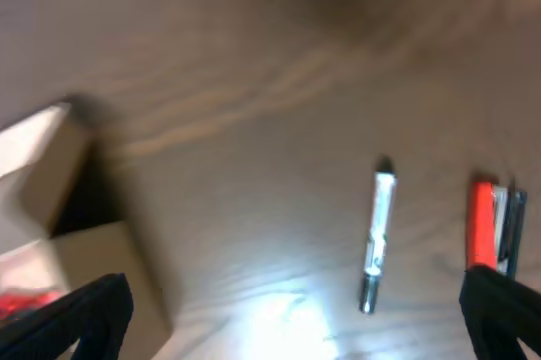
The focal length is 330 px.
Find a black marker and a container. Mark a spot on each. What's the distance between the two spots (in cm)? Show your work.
Black marker: pixel (377, 240), depth ≈ 30.2 cm
Container: pixel (65, 190), depth ≈ 28.8 cm
Gap across the image ≈ 28.6 cm
Depth gap = 30.2 - 28.8 = 1.4 cm
Total distance = sqrt(gap across the image^2 + depth gap^2) = sqrt(28.6^2 + 1.4^2) = 28.6 cm
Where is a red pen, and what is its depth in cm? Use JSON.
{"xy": [483, 225], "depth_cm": 27.4}
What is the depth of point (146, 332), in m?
0.31
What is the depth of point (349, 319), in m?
0.31
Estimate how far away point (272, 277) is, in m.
0.32
